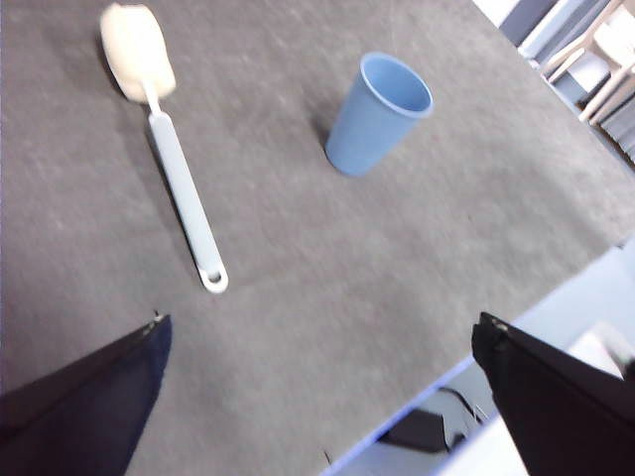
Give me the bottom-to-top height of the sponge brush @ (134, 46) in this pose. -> It's 2.4 inches tall.
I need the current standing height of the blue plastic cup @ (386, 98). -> I'd say 4.2 inches.
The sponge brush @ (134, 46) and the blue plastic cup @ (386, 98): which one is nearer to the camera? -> The sponge brush is closest.
